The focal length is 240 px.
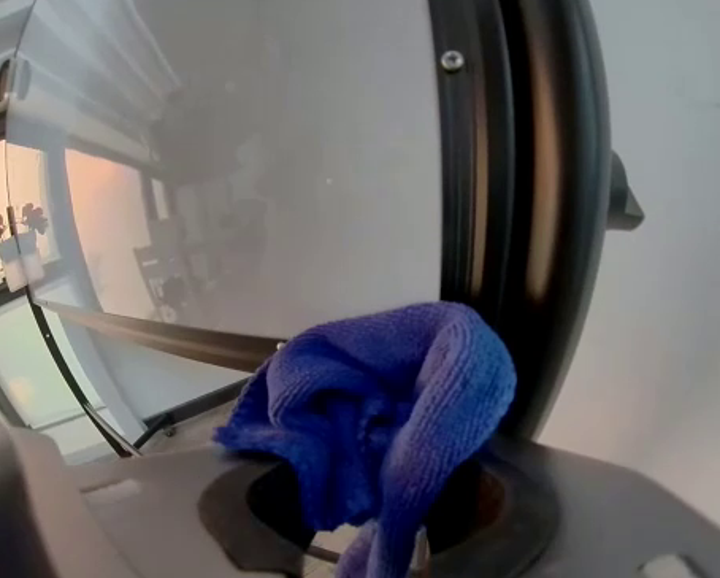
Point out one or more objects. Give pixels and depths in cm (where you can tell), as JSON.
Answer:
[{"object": "black frame bar", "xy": [514, 180]}, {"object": "bunched cloth", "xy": [384, 408], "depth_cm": 7.9}]

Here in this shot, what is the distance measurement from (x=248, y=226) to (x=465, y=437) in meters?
0.103

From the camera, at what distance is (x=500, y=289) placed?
0.078 meters

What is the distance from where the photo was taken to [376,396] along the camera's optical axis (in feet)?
0.267

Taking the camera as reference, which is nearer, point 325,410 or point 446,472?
point 446,472

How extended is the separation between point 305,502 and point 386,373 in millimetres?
56

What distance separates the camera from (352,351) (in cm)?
8.7

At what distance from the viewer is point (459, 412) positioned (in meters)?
0.063

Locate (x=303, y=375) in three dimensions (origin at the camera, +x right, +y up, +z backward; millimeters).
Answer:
(-20, -30, -79)

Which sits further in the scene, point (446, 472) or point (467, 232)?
point (467, 232)

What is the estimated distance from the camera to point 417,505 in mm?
57

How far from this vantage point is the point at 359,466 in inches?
2.91

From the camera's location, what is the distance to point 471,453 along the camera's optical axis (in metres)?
0.060

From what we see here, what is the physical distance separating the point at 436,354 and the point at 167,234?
13.2 centimetres

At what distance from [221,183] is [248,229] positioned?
0.021m

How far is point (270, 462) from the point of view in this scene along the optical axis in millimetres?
66

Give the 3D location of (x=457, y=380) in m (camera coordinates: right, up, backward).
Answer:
(0.029, -0.027, -0.065)
